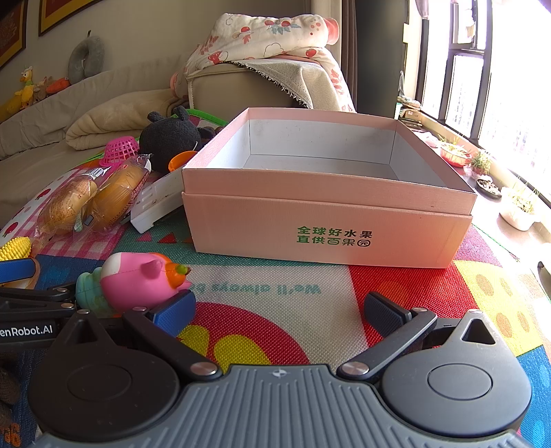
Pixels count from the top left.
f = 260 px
Is it the surface at (240, 302) or the surface at (224, 118) that's farther from the camera? Answer in JSON.
Answer: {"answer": "surface at (224, 118)"}
distance from camera to the surface at (442, 73)? Measure in metres. Answer in JSON.
Answer: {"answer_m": 2.196}
For this image, determine the depth of the surface at (305, 67). Measure in metres. Answer in JSON.
Answer: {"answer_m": 0.342}
Which is closer to where the photo was taken from, the surface at (432, 85) or the surface at (455, 75)? Answer in JSON.
Answer: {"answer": "surface at (455, 75)"}
Report the depth value at the surface at (406, 201). Measure in metres. Answer in JSON.
Answer: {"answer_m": 0.142}
